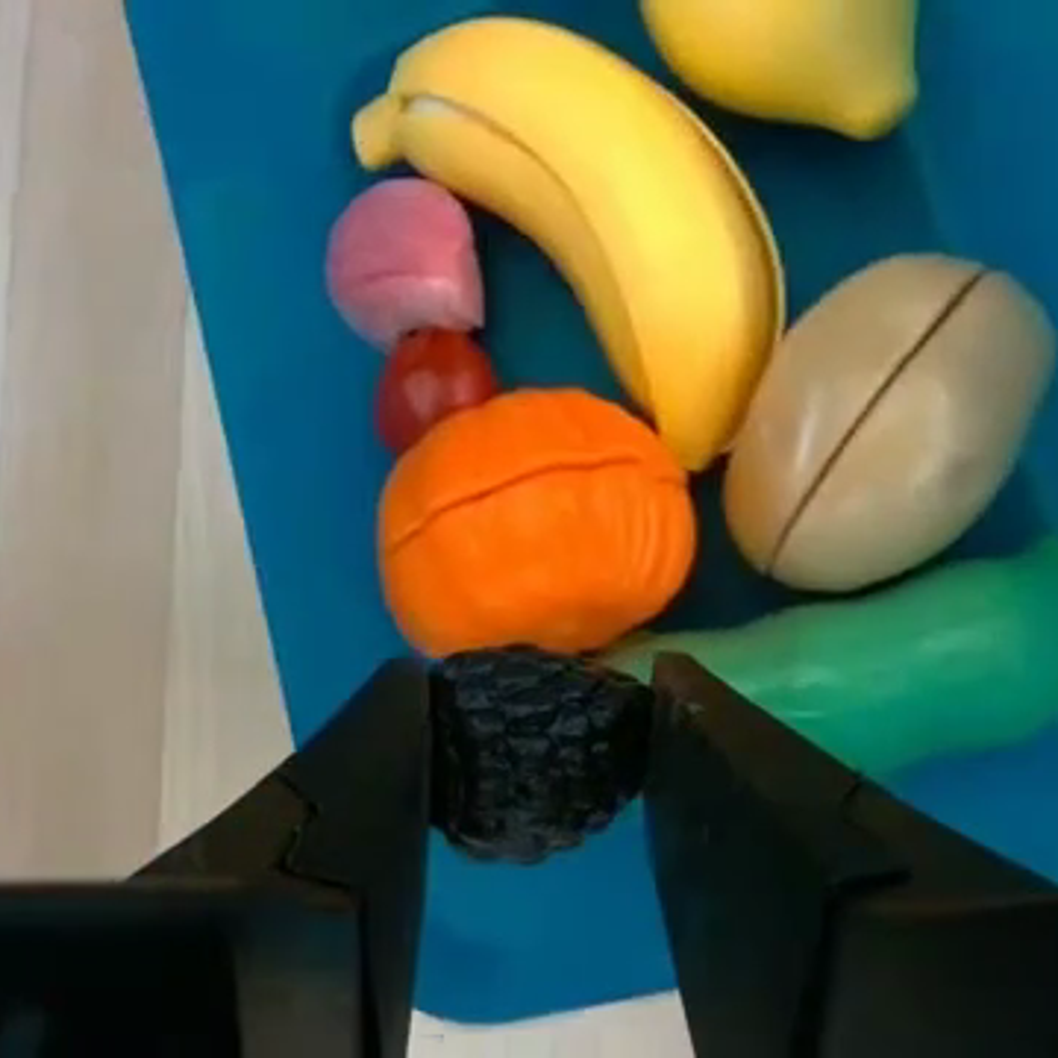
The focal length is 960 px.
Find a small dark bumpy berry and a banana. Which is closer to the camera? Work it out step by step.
Small dark bumpy berry: pixel (536, 747), depth ≈ 9.1 cm
Banana: pixel (606, 192), depth ≈ 14.8 cm
Depths: 9.1 < 14.8
Closer to the camera: small dark bumpy berry
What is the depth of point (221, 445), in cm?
20.3
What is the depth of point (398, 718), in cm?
8.5
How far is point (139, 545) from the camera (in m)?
0.205
